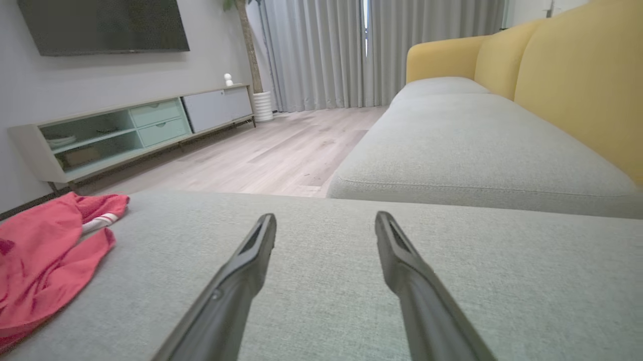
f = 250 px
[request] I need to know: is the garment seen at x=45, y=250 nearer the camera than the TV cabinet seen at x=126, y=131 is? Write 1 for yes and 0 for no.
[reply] 1
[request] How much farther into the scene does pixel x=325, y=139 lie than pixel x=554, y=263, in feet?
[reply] 6.3 ft behind.
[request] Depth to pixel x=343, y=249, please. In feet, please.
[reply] About 0.8 ft.
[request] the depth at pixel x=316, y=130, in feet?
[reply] Close to 8.2 ft.
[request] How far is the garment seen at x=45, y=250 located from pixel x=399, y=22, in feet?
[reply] They're about 11.8 ft apart.
